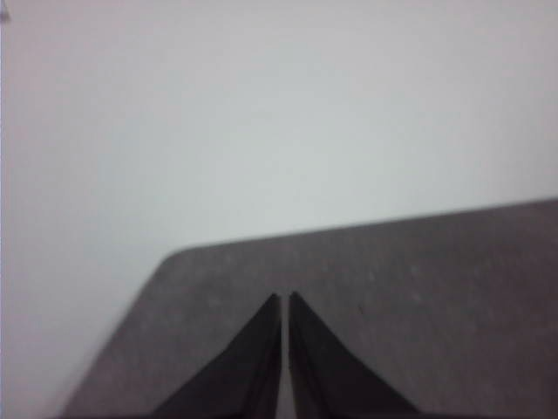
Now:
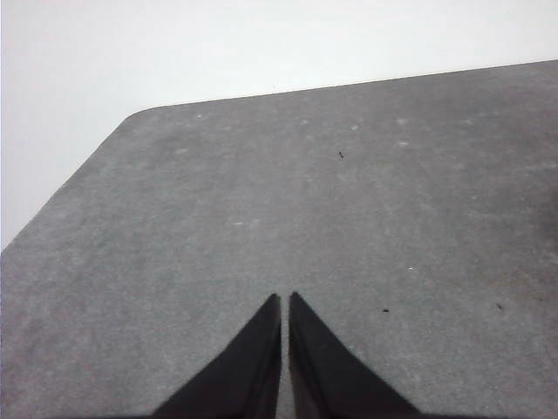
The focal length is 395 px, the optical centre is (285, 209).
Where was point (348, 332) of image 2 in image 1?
out of view
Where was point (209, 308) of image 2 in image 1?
out of view
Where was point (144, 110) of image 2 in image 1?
[178, 252]
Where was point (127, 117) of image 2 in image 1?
[163, 260]
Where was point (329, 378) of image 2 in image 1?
on the gripper
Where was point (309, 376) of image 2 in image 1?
on the gripper
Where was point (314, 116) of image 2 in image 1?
[333, 262]
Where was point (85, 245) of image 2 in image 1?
out of view
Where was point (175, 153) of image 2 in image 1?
[208, 305]
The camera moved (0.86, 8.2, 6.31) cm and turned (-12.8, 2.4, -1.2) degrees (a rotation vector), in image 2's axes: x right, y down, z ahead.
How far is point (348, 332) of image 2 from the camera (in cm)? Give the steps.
In image 1: out of view, so can't triangulate
Estimated depth: about 25.6 cm
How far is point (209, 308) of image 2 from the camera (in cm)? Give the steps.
In image 1: out of view, so can't triangulate
Estimated depth: about 28.7 cm
